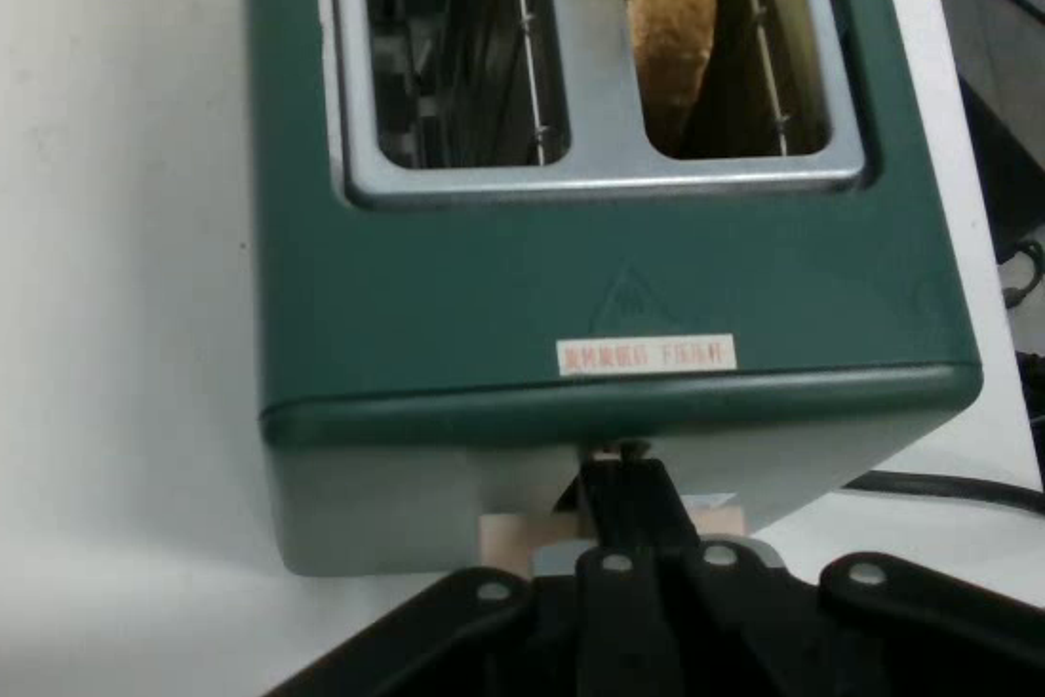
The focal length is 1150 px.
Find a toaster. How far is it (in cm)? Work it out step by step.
Pixel: (514, 280)
Endpoints: (256, 257), (949, 236)
Apparent size = √((949 - 256)² + (257 - 236)²) = 693 px
Actual size ≈ 12.0 cm
Distance from the camera = focal length · actual size / apparent size = 1150 · 12.0 / 693 = 19.9 cm
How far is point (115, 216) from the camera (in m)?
0.36
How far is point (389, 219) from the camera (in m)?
0.19
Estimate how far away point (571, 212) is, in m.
0.20
